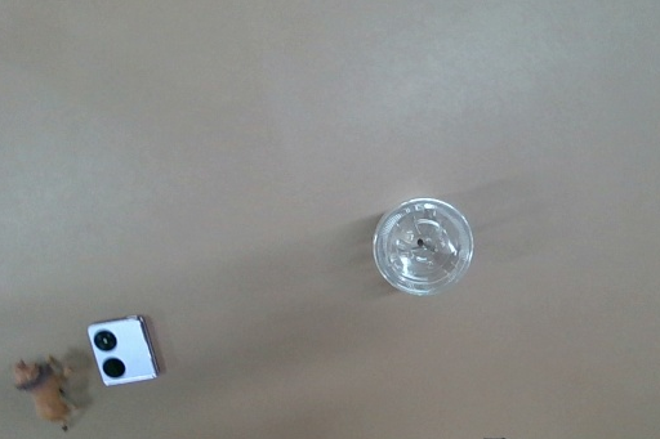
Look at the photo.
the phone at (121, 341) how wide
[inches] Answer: 3.1 inches
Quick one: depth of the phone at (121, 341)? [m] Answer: 0.656 metres
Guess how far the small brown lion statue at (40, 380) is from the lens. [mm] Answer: 654 millimetres
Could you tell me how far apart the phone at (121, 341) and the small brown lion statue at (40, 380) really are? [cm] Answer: 11.9 centimetres
